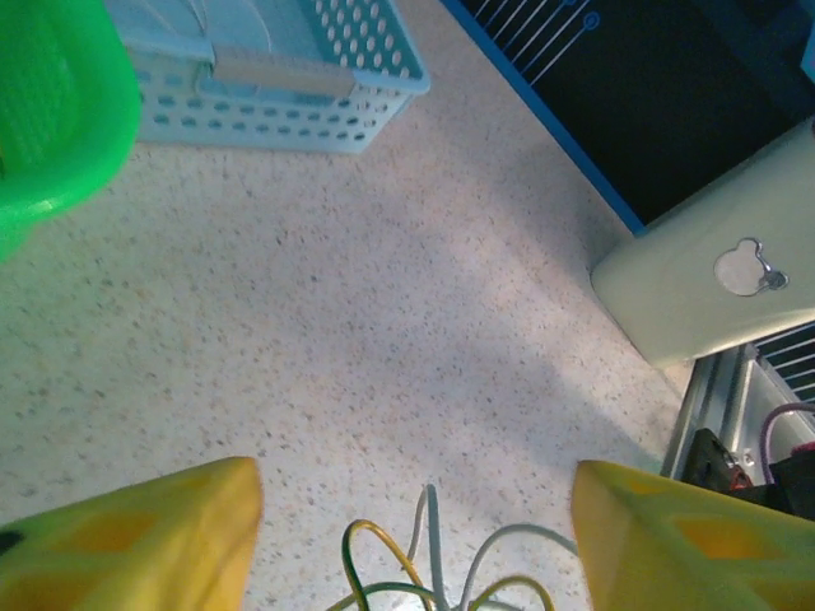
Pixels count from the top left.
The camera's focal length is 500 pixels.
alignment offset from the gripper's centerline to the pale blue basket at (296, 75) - 64 mm left, then 62 mm up
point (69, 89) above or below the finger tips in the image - Above
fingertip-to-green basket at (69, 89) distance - 199 mm
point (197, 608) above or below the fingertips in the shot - Below
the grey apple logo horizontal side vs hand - Right
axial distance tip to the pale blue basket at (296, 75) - 218 mm
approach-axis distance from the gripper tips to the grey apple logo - 291 mm
